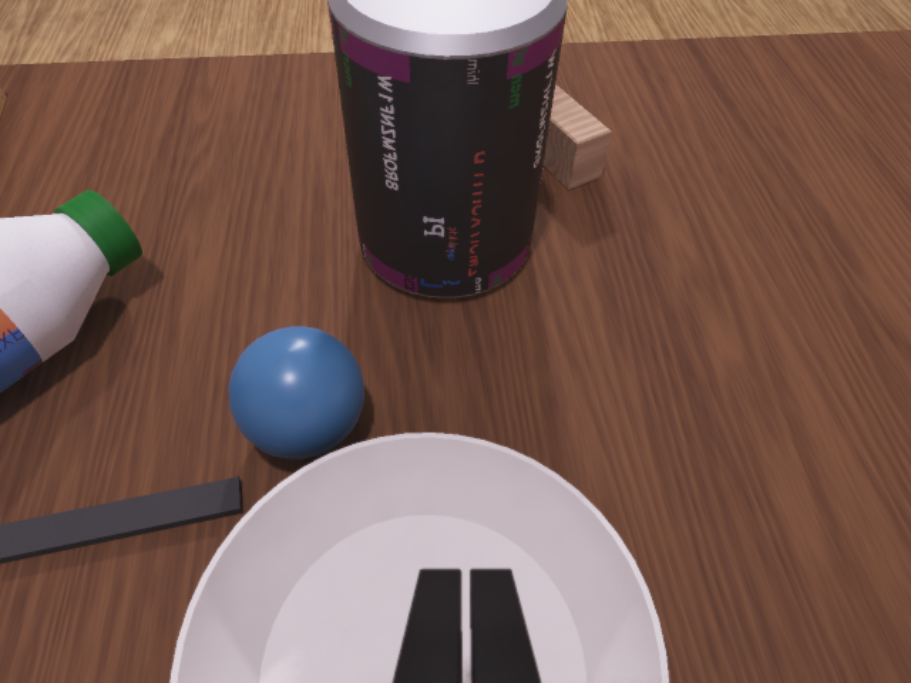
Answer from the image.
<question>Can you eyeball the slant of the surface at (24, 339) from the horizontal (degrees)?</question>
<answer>86</answer>
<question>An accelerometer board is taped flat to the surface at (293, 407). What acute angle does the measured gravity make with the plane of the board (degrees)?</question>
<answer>43</answer>
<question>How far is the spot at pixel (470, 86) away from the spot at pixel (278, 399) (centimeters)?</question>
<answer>11</answer>
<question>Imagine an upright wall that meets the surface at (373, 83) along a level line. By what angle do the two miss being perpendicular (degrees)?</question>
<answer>90</answer>
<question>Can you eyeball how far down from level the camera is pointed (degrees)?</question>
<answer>53</answer>
